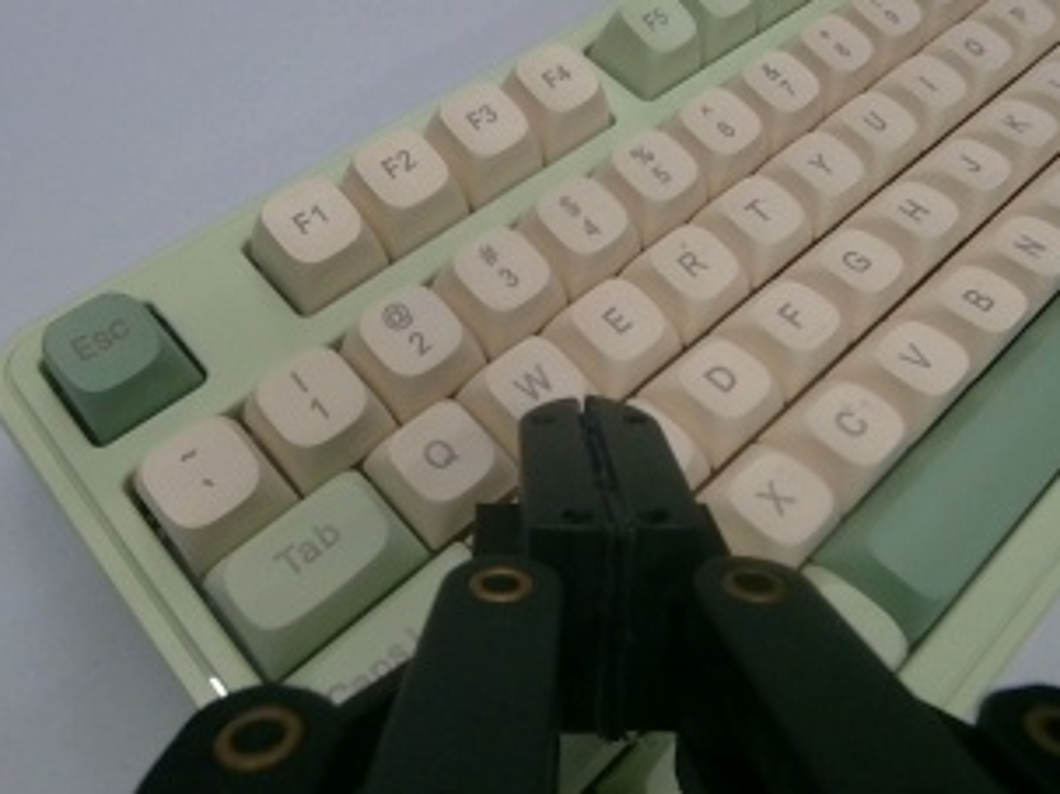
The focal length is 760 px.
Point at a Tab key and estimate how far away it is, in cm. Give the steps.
Position in the image: (299, 557)
Edges: (235, 633), (388, 510)
Size in pixels = √((388 − 235)² + (633 − 510)²) = 196 px
Real size ≈ 2.5 cm
Distance from the camera = focal length × real size ÷ size in pixels = 760 × 2.5 ÷ 196 = 9.7 cm
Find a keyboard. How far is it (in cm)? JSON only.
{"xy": [736, 299], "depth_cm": 12.8}
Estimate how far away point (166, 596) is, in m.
0.10
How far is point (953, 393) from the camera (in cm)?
12.0
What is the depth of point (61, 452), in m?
0.11
